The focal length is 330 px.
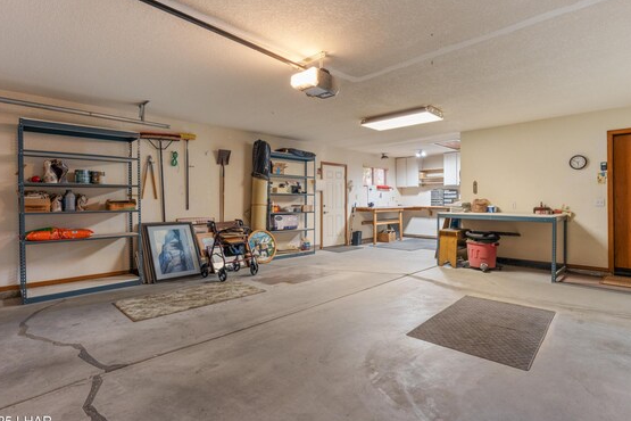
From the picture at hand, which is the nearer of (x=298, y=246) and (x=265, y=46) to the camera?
(x=265, y=46)

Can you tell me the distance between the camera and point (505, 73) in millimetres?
3392

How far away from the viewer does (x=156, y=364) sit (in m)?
2.51

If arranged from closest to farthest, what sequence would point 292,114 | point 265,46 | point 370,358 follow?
point 370,358
point 265,46
point 292,114

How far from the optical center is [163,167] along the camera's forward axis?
18.5 feet

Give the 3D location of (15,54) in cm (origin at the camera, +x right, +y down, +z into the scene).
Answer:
(-282, -148, 323)

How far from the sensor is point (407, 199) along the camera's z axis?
10637 millimetres

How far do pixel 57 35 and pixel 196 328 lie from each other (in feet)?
9.19

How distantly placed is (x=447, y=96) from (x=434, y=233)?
6251 millimetres

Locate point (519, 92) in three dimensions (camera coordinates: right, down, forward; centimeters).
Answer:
(261, -151, 402)

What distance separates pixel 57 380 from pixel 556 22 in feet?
14.5

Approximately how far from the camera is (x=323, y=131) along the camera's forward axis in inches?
259

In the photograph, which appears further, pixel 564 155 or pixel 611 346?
pixel 564 155

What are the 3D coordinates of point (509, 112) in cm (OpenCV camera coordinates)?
(306, -155, 495)

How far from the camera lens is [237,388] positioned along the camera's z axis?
7.11 ft

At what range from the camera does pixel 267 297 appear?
411 cm

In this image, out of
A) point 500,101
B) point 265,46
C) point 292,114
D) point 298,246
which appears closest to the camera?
point 265,46

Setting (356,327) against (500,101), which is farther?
(500,101)

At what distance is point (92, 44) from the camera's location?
9.87ft

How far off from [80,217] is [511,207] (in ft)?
23.0

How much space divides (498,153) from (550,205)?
129cm

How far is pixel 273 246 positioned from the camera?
6386 mm

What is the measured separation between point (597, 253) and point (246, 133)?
21.2ft
